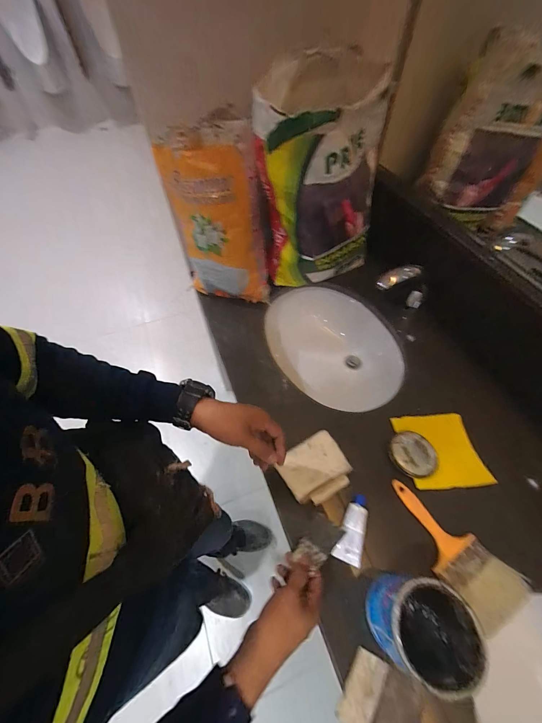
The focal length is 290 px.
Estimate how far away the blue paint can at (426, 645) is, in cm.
39.0
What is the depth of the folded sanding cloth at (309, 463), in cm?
56.1
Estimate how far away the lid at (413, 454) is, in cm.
57.4
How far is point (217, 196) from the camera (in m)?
0.630
